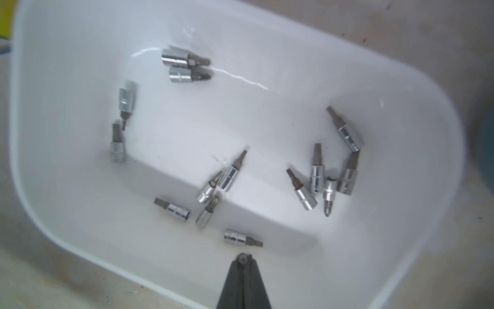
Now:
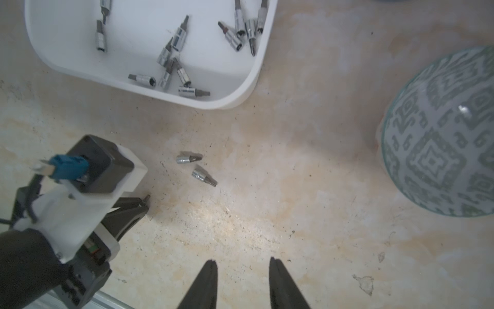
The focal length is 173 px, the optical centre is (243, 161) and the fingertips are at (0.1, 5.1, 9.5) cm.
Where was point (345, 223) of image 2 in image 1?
out of view
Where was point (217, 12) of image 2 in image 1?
[286, 152]
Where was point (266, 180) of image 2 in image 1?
out of view
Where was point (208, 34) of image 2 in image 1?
[271, 177]
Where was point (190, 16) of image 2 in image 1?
[248, 149]
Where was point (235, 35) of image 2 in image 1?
[310, 195]
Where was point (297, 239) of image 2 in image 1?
out of view
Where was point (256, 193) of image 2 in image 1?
out of view
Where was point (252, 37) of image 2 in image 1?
[329, 200]
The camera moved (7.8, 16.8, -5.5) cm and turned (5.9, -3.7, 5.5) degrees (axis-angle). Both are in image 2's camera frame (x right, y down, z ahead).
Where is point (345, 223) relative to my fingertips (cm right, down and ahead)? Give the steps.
Same point in image 1: out of view, so can't triangulate
Depth by eye ≈ 20.4 cm
Right of the camera ≈ 12.0 cm
Down from the camera ≈ 6.7 cm
From the fingertips = (right, down, depth) - fingertips = (12.0, 6.7, 20.4) - (0.1, 5.1, 9.5) = (11.9, 1.6, 10.9) cm
Would closing now pinch that exact spot? no
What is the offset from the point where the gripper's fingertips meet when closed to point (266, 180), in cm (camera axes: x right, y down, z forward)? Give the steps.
Same point in image 1: out of view, so can't triangulate
Depth by eye ≈ 21.6 cm
Right of the camera ≈ 2.9 cm
Down from the camera ≈ 2.2 cm
From the fingertips = (right, down, depth) - fingertips = (2.9, 2.2, 21.6) - (0.1, 5.1, 9.5) = (2.8, -2.9, 12.1) cm
Would closing now pinch that exact spot? no
